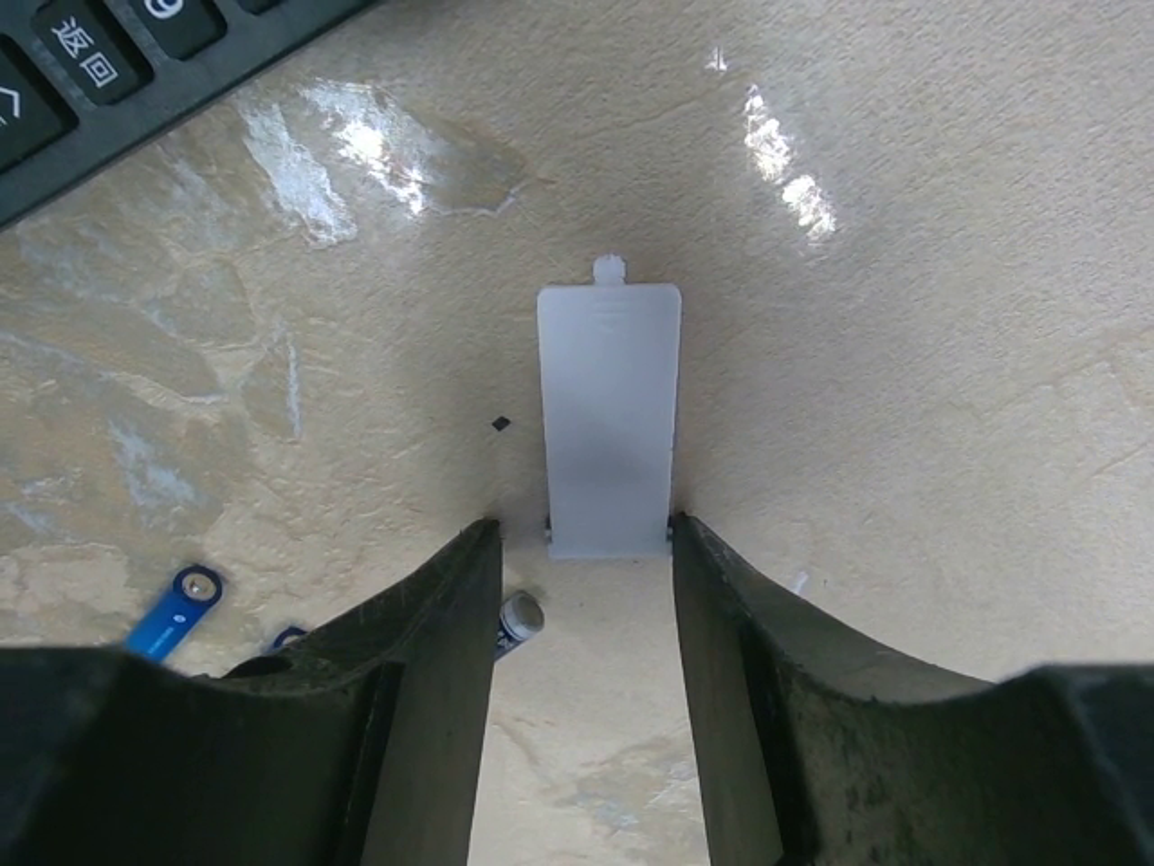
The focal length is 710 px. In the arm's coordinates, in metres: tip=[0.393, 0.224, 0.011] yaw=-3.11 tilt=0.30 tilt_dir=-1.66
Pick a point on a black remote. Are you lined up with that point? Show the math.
Black remote: pixel (98, 73)
Where the gripper would land: (584, 529)
Gap right in the picture ~ -0.056 m
Gap up in the picture ~ 0.088 m
Picture right, in the arm's axes = (cos(yaw), sin(yaw)) = (cos(-3.11), sin(-3.11)) = (-1.000, -0.032)
Picture up, in the arm's axes = (-sin(yaw), cos(yaw)) = (0.032, -1.000)
Move = gap right * picture right + gap up * picture up = -0.056 * (-1.000, -0.032) + 0.088 * (0.032, -1.000) = (0.059, -0.086) m
Target = tip + move = (0.393, 0.224) + (0.059, -0.086) = (0.452, 0.138) m
Distance to move = sqrt(0.059**2 + (-0.086)**2) = 0.104 m
Lined up (within 0.02 m)? 0.104 >= 0.02, so no
